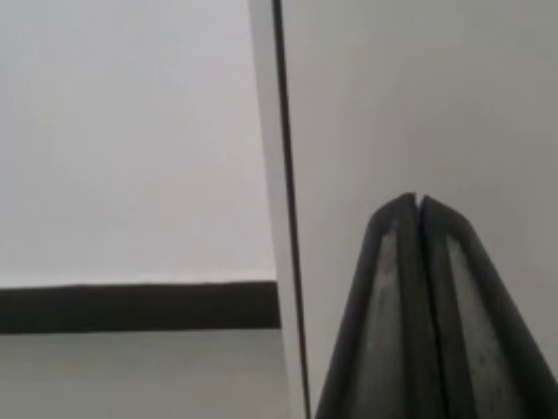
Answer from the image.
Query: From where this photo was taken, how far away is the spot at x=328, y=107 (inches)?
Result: That's 10.4 inches.
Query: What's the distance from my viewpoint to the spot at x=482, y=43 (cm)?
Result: Maybe 24.9 centimeters.
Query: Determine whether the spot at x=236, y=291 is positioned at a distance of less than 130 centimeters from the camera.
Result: yes
